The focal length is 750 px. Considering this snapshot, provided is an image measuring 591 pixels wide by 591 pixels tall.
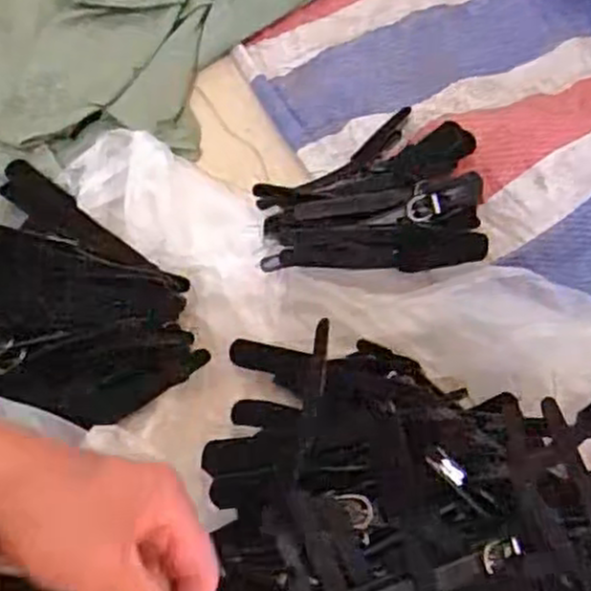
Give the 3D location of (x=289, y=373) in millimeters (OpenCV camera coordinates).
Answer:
(-4, 48, 467)

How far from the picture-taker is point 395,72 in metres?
0.560

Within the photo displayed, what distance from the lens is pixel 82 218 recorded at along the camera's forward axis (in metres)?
0.519

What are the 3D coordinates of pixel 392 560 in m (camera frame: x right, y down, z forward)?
(0.047, 0.128, 0.367)

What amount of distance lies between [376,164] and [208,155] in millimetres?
129

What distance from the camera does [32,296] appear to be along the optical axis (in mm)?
481

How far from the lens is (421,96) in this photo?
55.4 cm

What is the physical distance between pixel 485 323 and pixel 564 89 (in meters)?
0.221

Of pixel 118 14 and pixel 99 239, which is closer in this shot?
pixel 99 239

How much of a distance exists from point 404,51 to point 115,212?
0.251 metres

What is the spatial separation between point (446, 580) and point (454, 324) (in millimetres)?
141

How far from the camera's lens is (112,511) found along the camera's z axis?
30.1 cm

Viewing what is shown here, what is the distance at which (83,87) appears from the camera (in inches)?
22.26

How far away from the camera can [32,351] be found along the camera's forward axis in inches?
18.50

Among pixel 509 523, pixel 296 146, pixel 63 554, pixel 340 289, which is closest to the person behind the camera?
pixel 63 554

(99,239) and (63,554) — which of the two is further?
(99,239)

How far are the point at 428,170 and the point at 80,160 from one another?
245mm

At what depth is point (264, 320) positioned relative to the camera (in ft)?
1.567

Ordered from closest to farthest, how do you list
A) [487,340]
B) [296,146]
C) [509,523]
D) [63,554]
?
[63,554], [509,523], [487,340], [296,146]

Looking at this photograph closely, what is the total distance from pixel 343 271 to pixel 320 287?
0.019m

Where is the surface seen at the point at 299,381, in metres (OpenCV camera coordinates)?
(0.003, 0.052, 0.463)

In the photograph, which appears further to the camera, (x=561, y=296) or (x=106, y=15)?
(x=106, y=15)

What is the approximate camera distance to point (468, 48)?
56.3cm
